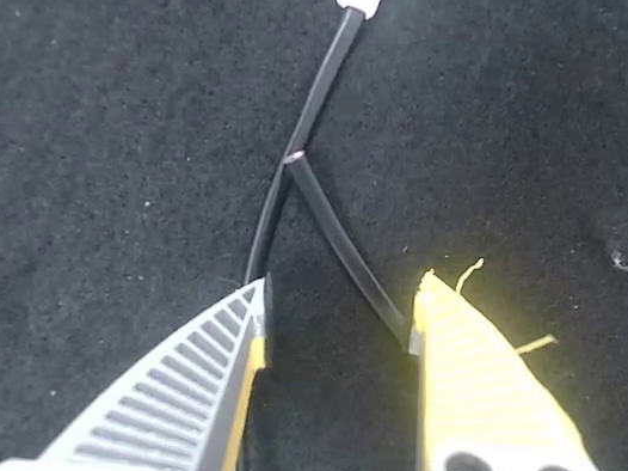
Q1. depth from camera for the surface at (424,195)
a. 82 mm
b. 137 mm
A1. b. 137 mm

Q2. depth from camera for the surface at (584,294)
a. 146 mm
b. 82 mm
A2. a. 146 mm

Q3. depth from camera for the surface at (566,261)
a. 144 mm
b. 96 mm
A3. a. 144 mm

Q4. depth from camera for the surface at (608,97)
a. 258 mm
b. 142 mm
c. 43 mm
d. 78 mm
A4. b. 142 mm

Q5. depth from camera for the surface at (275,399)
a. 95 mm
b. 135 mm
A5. b. 135 mm

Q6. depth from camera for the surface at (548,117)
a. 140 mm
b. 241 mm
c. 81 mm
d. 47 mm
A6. a. 140 mm

